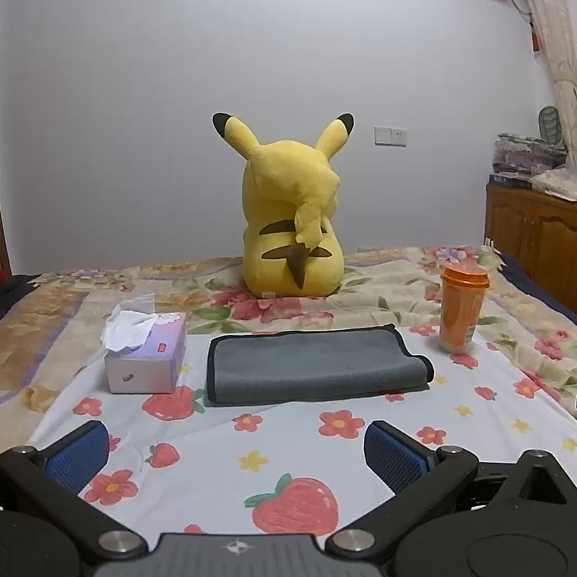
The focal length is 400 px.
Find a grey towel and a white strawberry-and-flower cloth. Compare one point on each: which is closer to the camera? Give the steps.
Grey towel: pixel (310, 366), depth ~ 55.1 cm
White strawberry-and-flower cloth: pixel (289, 443), depth ~ 41.8 cm
Depths: 41.8 < 55.1
Answer: white strawberry-and-flower cloth
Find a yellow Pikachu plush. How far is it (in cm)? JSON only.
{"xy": [291, 219], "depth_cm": 84.3}
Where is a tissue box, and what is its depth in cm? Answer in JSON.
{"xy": [147, 358], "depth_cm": 50.2}
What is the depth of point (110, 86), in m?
1.530
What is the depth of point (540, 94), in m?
1.479
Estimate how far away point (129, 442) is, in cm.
42.3
